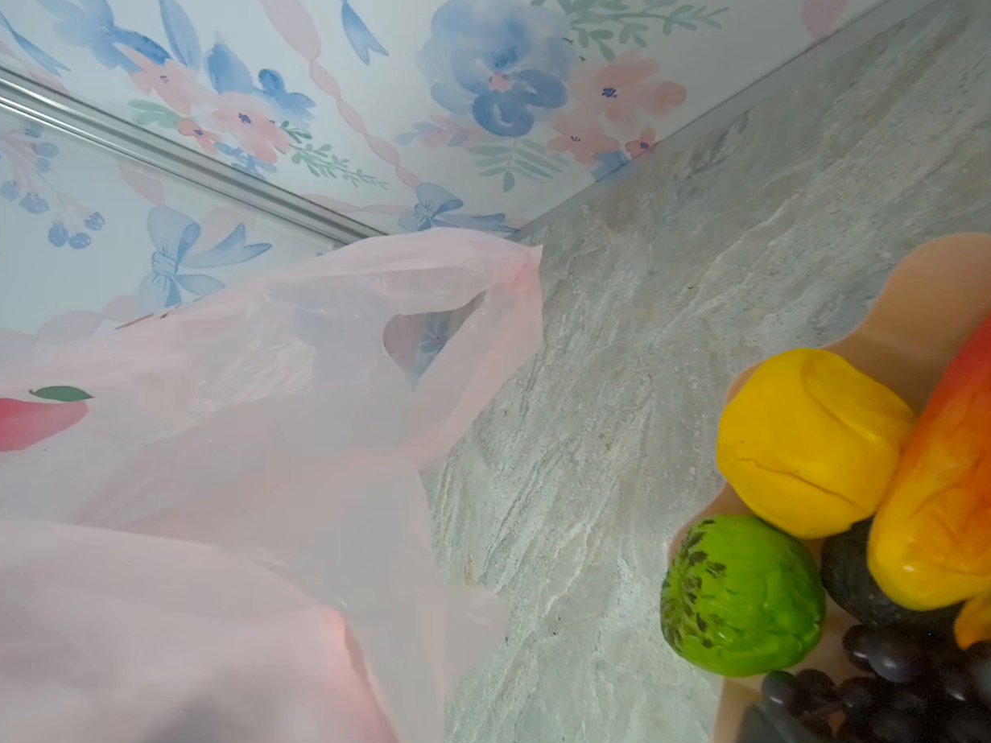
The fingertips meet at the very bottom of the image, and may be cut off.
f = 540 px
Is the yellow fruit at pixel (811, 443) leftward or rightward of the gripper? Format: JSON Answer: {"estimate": "right"}
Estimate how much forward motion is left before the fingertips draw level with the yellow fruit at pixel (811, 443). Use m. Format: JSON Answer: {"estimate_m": 0.132}
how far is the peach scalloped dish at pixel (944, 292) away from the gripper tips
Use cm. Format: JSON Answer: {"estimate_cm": 25.2}
